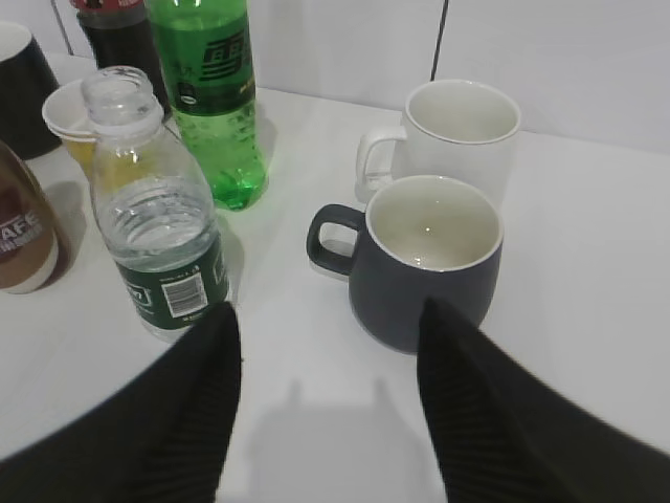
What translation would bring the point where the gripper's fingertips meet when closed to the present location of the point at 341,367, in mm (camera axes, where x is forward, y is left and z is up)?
(190, -4, -56)

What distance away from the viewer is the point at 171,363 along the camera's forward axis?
0.090 meters

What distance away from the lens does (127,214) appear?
0.241 meters

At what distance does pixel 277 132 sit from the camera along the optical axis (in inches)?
18.48

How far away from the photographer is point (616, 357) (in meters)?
0.317

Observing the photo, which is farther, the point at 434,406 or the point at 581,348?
the point at 581,348

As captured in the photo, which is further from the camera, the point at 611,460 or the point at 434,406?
the point at 434,406

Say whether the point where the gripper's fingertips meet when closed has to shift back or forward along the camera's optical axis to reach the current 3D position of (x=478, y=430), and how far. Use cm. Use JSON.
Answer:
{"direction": "back", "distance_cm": 4.1}

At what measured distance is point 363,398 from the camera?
29.8 cm

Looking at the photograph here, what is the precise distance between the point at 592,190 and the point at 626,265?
79 mm

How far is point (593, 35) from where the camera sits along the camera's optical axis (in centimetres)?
40.4

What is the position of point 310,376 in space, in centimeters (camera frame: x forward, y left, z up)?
(30.6, 1.6, -8.6)

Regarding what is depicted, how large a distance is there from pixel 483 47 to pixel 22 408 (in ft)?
1.372

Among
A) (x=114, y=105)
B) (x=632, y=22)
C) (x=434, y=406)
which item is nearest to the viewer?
(x=434, y=406)

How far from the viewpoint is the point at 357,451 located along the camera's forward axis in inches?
10.95

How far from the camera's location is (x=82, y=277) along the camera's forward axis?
35.2 centimetres

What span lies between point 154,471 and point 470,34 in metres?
0.433

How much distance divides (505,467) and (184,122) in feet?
1.050

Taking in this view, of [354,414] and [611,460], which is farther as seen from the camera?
[354,414]

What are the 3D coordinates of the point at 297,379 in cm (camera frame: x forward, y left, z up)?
(30.5, 2.3, -8.7)

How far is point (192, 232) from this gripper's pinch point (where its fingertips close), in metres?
0.158

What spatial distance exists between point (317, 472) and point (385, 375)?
0.219 feet

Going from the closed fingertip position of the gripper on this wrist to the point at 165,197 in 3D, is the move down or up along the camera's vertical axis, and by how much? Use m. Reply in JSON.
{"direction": "up", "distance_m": 0.042}

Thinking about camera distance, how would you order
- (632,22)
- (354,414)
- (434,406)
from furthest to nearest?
(632,22) > (354,414) > (434,406)

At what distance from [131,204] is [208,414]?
0.168 metres

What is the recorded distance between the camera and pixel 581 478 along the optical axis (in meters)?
0.057

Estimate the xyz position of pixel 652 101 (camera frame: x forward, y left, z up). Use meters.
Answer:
(0.425, -0.259, 0.108)
